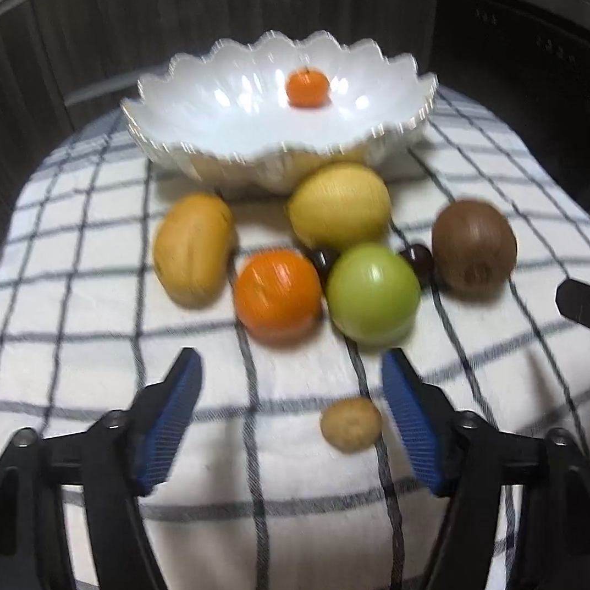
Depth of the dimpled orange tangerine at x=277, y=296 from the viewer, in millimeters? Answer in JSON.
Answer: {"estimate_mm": 157}
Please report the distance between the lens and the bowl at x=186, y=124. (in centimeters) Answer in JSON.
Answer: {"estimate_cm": 31.1}
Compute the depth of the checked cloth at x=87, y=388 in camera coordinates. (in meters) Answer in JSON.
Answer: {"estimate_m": 0.158}
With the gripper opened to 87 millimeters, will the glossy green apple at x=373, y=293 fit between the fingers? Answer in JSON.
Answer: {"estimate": true}
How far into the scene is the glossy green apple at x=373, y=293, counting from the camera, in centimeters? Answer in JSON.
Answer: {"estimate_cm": 15.0}
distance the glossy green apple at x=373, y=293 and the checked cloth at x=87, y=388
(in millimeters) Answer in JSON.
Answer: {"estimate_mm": 164}
